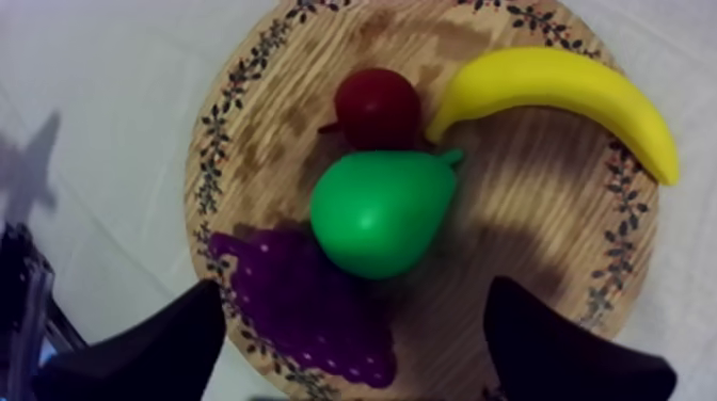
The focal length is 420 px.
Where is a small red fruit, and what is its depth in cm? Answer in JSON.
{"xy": [377, 107], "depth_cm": 21.3}
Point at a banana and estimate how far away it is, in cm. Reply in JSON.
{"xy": [566, 91], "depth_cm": 19.8}
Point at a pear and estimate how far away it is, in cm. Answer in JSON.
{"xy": [383, 212], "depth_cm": 20.0}
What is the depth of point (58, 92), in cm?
35.5
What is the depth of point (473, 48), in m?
0.242
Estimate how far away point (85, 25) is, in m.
0.351
